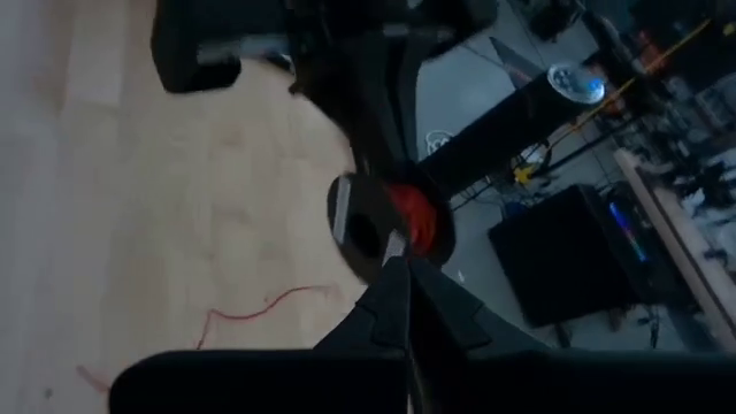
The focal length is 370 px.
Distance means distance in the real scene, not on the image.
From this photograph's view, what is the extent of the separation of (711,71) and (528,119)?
1719mm

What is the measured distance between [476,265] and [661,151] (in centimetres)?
134.2

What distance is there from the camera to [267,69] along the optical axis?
0.54 m

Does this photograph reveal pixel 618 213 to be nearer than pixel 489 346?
No

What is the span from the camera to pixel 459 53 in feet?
10.96

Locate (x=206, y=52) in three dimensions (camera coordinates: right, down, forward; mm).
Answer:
(-64, -61, 144)

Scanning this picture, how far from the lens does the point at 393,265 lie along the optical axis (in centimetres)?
9.6

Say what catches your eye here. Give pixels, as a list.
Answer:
- loose red strand (259, 313)

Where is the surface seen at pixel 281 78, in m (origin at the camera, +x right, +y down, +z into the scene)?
(-0.133, -0.193, 0.552)

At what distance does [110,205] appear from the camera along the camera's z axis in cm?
33.5

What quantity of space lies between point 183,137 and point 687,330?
2568 millimetres

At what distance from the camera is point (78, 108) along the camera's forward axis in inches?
14.00

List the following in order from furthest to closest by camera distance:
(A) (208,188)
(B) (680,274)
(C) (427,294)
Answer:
(B) (680,274), (A) (208,188), (C) (427,294)

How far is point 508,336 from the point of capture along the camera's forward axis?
2.37 inches

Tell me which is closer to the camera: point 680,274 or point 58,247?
point 58,247

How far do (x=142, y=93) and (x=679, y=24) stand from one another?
2.59m

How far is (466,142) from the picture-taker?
991mm

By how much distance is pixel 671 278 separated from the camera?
1921 mm
